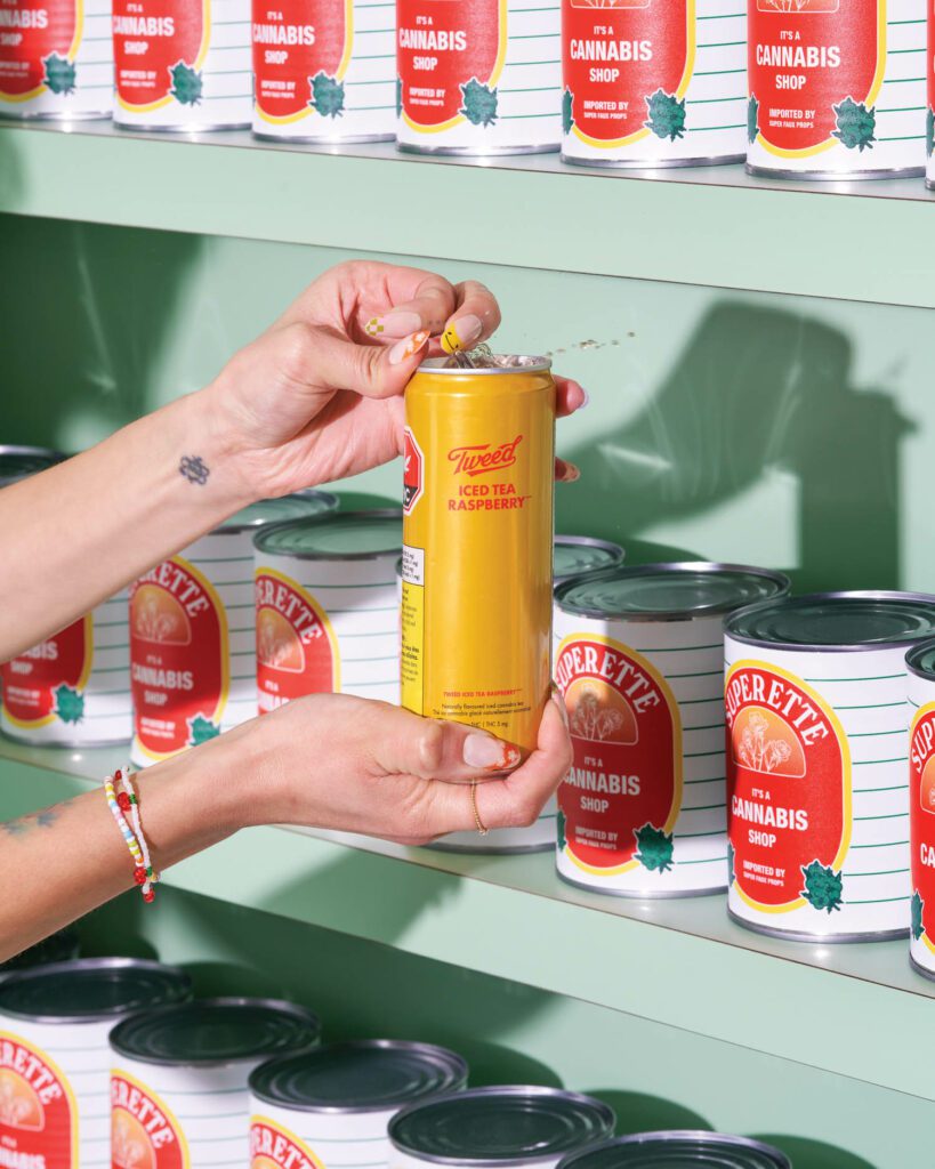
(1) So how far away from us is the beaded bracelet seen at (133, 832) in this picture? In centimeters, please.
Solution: about 126.4cm
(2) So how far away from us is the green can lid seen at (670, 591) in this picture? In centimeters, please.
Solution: about 133.5cm
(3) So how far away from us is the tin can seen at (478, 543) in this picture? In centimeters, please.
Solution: about 114.0cm
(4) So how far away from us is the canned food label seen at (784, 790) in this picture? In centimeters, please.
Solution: about 120.3cm
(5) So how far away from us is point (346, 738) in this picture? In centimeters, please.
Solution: about 121.7cm
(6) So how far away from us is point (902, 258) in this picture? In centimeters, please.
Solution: about 111.7cm
